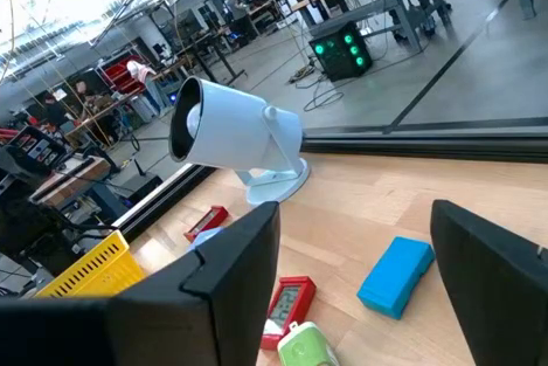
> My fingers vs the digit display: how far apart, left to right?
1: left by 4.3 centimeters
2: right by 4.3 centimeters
1: left by 4.3 centimeters
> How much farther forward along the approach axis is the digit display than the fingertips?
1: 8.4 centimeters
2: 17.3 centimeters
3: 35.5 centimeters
2: 17.3 centimeters
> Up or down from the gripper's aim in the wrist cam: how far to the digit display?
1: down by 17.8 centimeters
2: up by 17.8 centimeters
1: down by 17.8 centimeters
